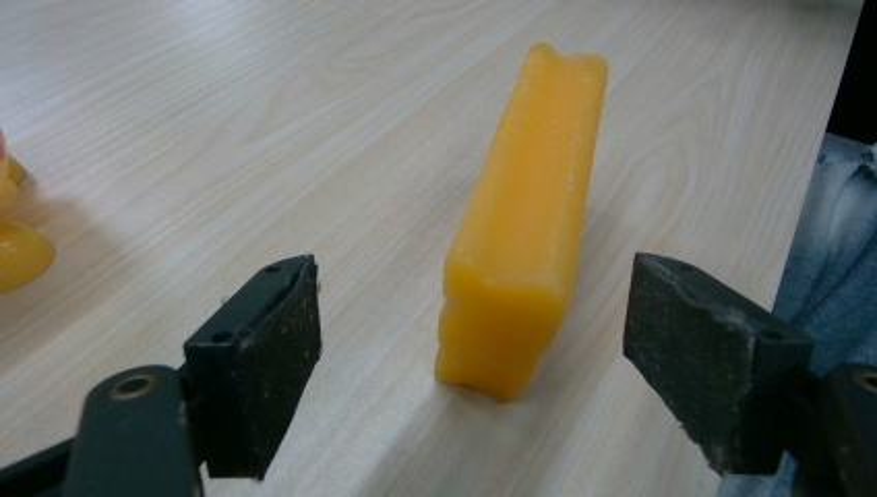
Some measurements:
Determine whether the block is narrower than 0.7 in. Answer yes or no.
No
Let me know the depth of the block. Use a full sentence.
The block appears at a camera distance of 4.7 in.
